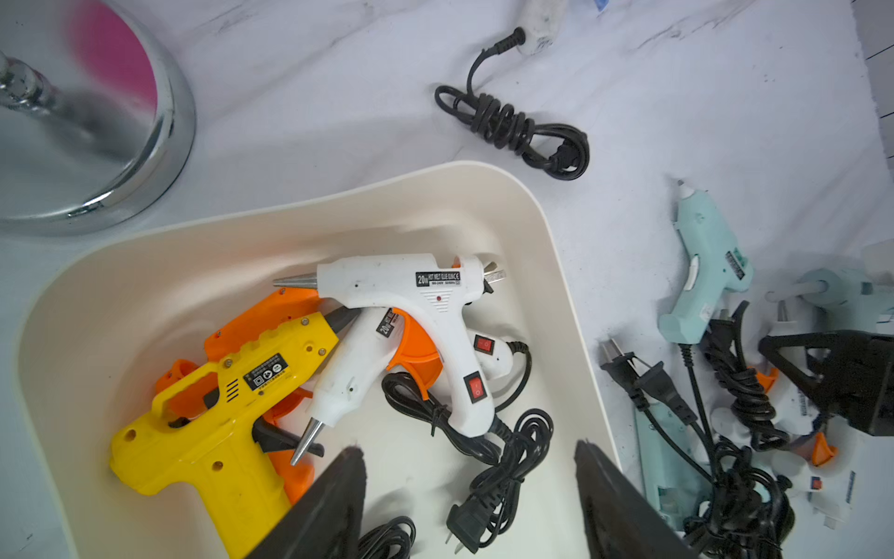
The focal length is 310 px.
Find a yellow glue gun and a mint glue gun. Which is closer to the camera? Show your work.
Yellow glue gun: at (206, 453), depth ~ 15.8 cm
Mint glue gun: at (721, 270), depth ~ 28.7 cm
Compare the depths: 15.8 < 28.7
Answer: yellow glue gun
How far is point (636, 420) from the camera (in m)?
0.278
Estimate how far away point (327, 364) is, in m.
0.190
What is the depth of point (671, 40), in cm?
31.4
